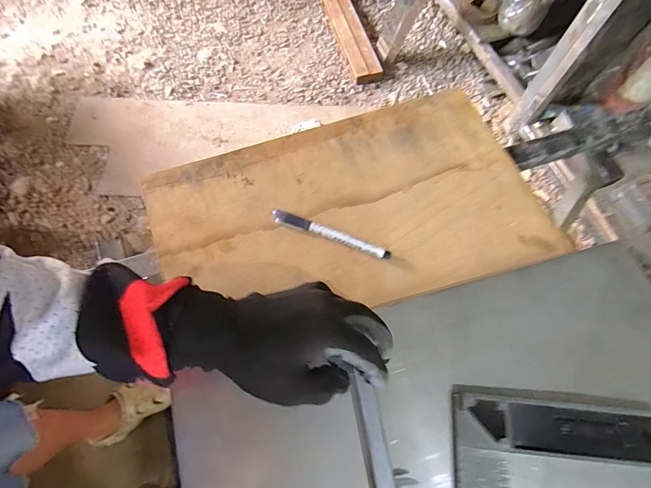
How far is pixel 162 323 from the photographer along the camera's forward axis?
0.792ft

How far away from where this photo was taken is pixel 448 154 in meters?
0.443

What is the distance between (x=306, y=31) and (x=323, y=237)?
1.712 meters

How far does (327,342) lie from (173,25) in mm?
1983

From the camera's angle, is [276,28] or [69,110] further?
[276,28]

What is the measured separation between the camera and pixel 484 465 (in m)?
0.306

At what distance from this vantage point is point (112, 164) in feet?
4.762

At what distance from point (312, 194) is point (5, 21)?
2196mm

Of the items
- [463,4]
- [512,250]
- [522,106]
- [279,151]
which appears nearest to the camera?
[512,250]

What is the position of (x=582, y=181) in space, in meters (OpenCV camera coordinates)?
(0.395, -0.095, 0.550)

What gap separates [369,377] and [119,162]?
1.523 meters

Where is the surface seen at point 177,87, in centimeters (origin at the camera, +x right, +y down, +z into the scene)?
(-64.6, -68.6, 156.9)

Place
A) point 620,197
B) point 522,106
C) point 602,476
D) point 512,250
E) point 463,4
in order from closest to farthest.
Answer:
point 602,476 → point 512,250 → point 620,197 → point 522,106 → point 463,4

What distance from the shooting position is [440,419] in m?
0.323

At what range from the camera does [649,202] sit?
3.737 ft

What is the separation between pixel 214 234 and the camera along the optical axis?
0.393 metres

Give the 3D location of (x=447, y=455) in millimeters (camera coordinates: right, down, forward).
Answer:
(106, 184, 312)

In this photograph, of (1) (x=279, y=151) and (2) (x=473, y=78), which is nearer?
(1) (x=279, y=151)

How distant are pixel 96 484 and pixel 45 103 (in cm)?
145.1

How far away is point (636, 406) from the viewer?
1.074 feet

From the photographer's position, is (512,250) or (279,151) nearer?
(512,250)

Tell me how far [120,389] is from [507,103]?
68.37 inches

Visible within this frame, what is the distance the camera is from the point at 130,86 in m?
1.554
